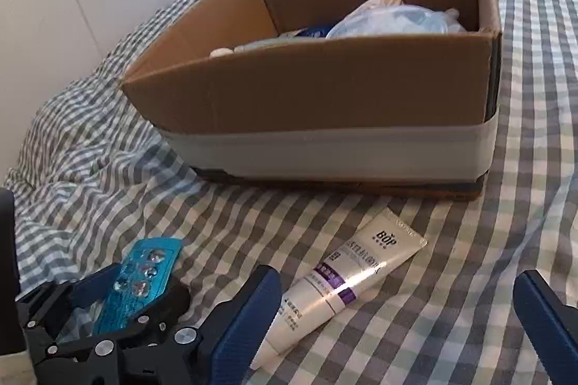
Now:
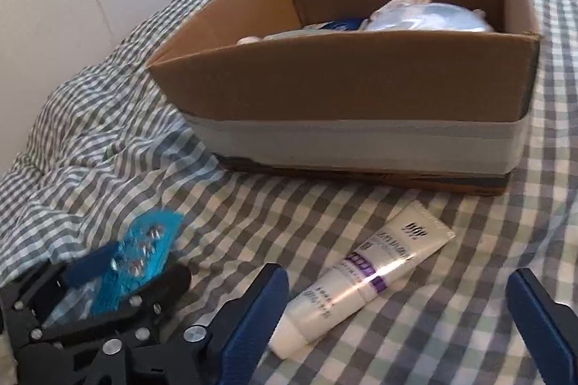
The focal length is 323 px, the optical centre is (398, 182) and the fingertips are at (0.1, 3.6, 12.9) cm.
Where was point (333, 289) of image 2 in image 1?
[301, 300]
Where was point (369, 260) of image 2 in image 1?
[337, 271]
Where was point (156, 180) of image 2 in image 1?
[138, 194]
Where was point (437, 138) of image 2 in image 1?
[401, 145]
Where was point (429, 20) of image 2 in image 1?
[396, 23]
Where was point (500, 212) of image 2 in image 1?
[474, 217]
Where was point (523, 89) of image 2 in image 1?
[487, 89]
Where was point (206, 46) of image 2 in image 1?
[180, 60]
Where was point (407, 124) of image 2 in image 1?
[370, 132]
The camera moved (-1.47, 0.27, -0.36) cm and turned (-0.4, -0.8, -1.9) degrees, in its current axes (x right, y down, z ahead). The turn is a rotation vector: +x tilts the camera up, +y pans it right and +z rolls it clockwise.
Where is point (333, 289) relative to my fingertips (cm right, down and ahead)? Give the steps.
In image 1: (301, 300)
Lens distortion: too large to triangulate
Depth ≈ 14.5 cm
Right of the camera ≈ -3.1 cm
Down from the camera ≈ 5.1 cm
Offset = (right, down, depth) - fingertips = (-3.1, 5.1, 14.5) - (0.1, 3.6, 12.9) = (-3.2, 1.5, 1.6) cm
Between the fingers? maybe
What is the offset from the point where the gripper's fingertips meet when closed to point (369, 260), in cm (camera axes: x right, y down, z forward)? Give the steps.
In image 1: (337, 271)
Lens distortion: small
Corrected for the turn = (337, 271) rotated by (0.4, 0.8, 1.9) degrees = (339, 266)
Disparity in x = 339 - 369 = -30 px
Pixels from centre = 339 - 398 = -59 px
Depth = (focal length · move right - pixels from centre · move ahead) / disparity = (323 · (-1.47) - (-59) · (-0.36)) / (-30) = (-474.81 - 21.24) / (-30) = -496.05 / (-30) = 16.5 cm
Right of the camera = (x - centre x) · depth / focal length = (369 - 398) · 16.5 / 323 = -1.5 cm
Down from the camera = (y - centre y) · depth / focal length = (260 - 182) · 16.5 / 323 = 4.0 cm
Offset = (right, down, depth) - fingertips = (-1.5, 4.0, 16.5) - (0.1, 3.6, 12.9) = (-1.6, 0.4, 3.6) cm
Between the fingers? no
